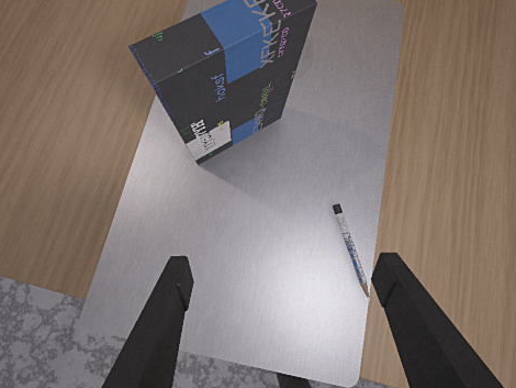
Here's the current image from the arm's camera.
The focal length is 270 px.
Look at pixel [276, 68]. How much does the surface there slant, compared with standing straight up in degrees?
0
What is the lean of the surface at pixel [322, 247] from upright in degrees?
90
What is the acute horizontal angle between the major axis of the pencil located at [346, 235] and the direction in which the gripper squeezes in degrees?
75
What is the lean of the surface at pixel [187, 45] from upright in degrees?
90
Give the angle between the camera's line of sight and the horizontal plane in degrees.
79
